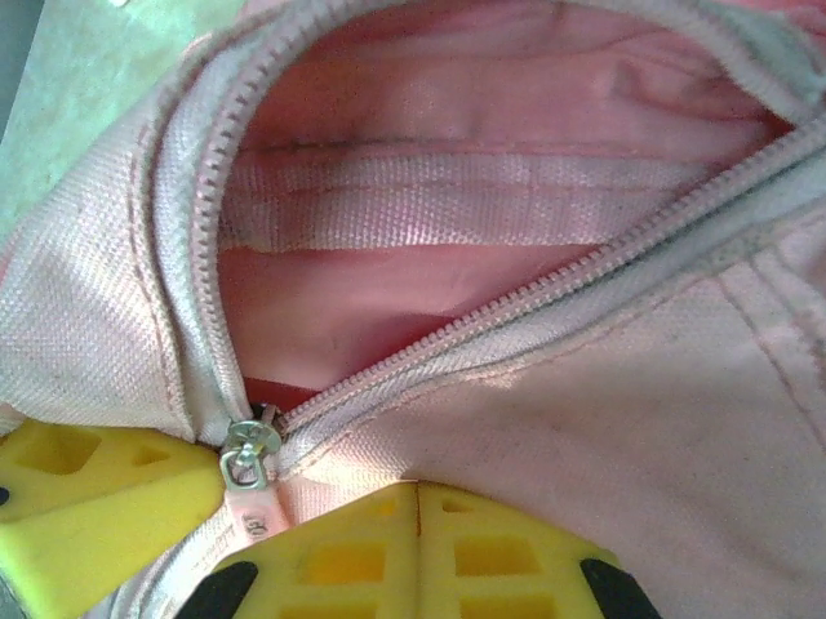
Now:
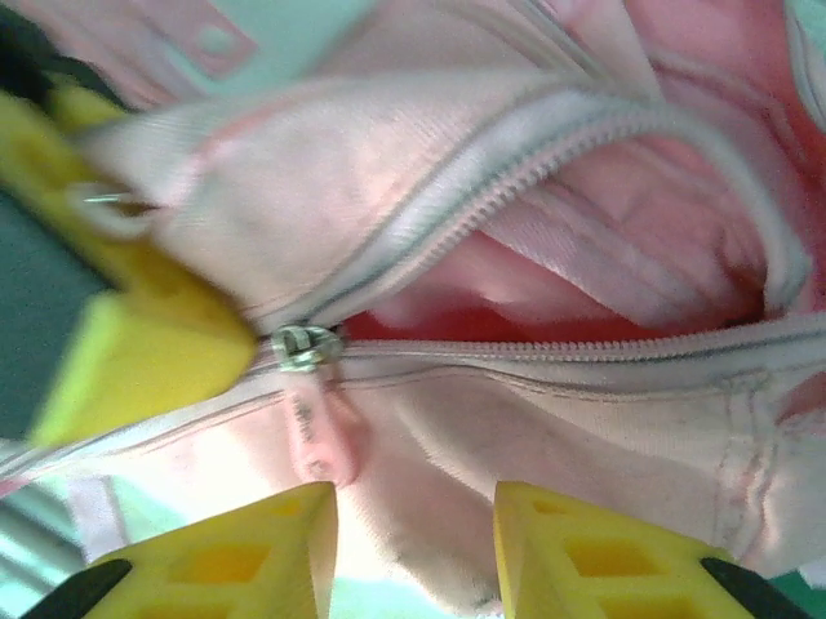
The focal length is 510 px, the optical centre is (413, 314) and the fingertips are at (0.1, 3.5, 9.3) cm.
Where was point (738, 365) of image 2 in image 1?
[718, 234]
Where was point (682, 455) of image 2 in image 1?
[719, 385]
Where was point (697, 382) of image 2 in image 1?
[661, 278]
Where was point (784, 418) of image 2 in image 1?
[818, 273]
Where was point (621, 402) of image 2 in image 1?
[585, 345]
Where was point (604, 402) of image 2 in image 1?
[568, 354]
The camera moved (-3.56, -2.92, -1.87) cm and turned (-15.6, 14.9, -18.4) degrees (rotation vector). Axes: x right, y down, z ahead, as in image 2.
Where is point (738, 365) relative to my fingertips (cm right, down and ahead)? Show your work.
Same point in image 1: (718, 234)
Lens distortion: small
Without the rotation = (718, 234) rotated by (15.6, -14.9, 18.4) degrees = (601, 180)
Disparity in y = 180 - 365 = -185 px
Pixels from centre = 180 - 314 = -134 px
Depth = (focal length · move down - pixels from centre · move ahead) / disparity = (510 · (-2.92) - (-134) · (-1.87)) / (-185) = (-1489.2 - 250.58) / (-185) = -1739.78 / (-185) = 9.4 cm
Right of the camera = (x - centre x) · depth / focal length = (738 - 413) · 9.4 / 510 = 6.0 cm
Down from the camera = (y - centre y) · depth / focal length = (365 - 314) · 9.4 / 510 = 0.9 cm
Offset = (right, down, depth) - fingertips = (6.0, 0.9, 9.4) - (0.1, 3.5, 9.3) = (5.9, -2.6, 0.1) cm
Between the fingers? no
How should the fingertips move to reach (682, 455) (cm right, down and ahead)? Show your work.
Same point in image 1: (719, 385)
Lens distortion: small
Without the rotation = (719, 385) rotated by (15.6, -14.9, 18.4) degrees = (546, 309)
Disparity in y = 309 - 455 = -146 px
Pixels from centre = 309 - 314 = -5 px
Depth = (focal length · move down - pixels from centre · move ahead) / disparity = (510 · (-2.92) - (-5) · (-1.87)) / (-146) = (-1489.2 - 9.35) / (-146) = -1498.55 / (-146) = 10.3 cm
Right of the camera = (x - centre x) · depth / focal length = (682 - 413) · 10.3 / 510 = 5.4 cm
Down from the camera = (y - centre y) · depth / focal length = (455 - 314) · 10.3 / 510 = 2.8 cm
Offset = (right, down, depth) - fingertips = (5.4, 2.8, 10.3) - (0.1, 3.5, 9.3) = (5.3, -0.7, 1.0) cm
Between the fingers? no
